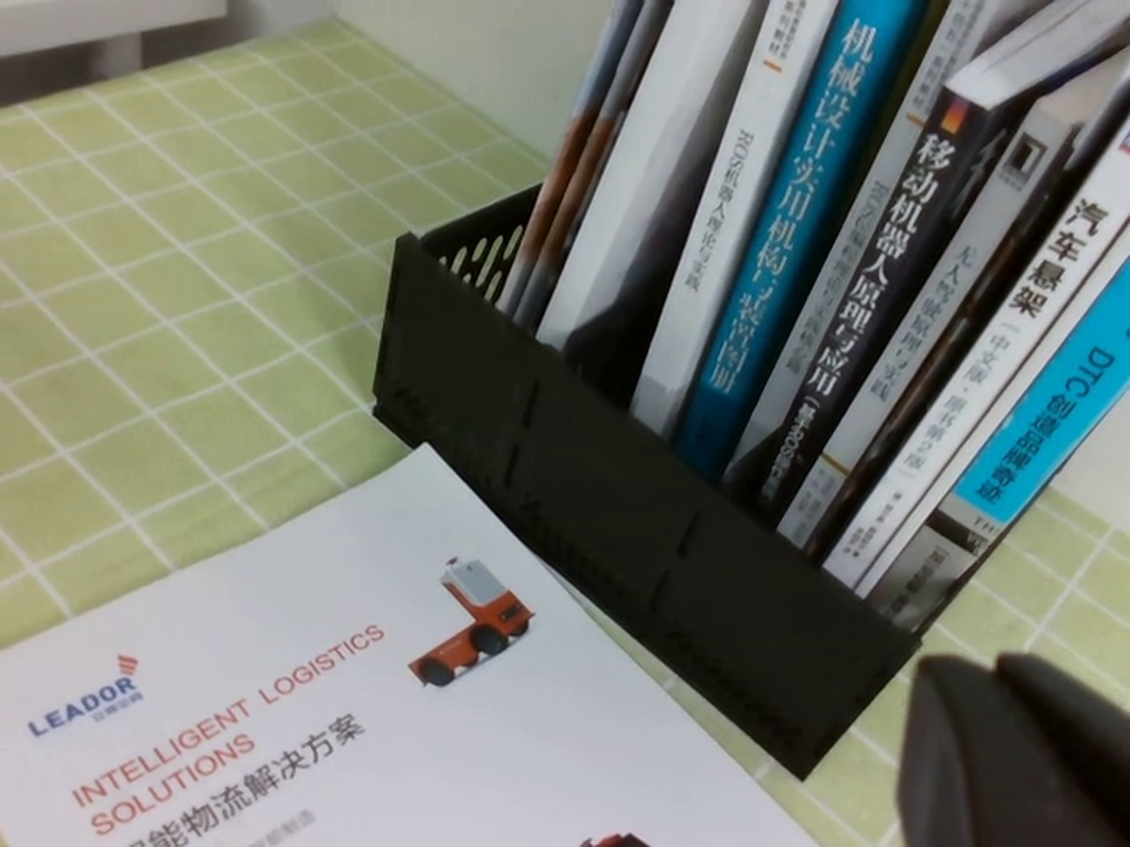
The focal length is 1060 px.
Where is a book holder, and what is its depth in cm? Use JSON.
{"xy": [767, 636], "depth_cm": 38.3}
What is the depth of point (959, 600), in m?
0.495
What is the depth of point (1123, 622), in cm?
50.8
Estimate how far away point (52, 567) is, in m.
0.400
